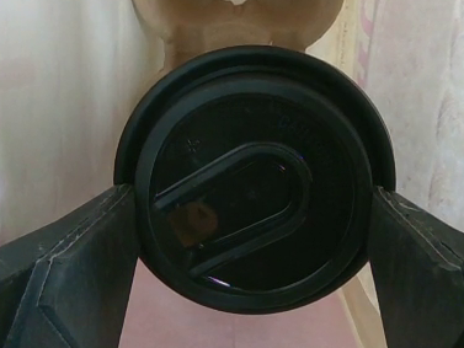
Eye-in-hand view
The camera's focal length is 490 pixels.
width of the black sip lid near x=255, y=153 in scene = 7.7 centimetres.
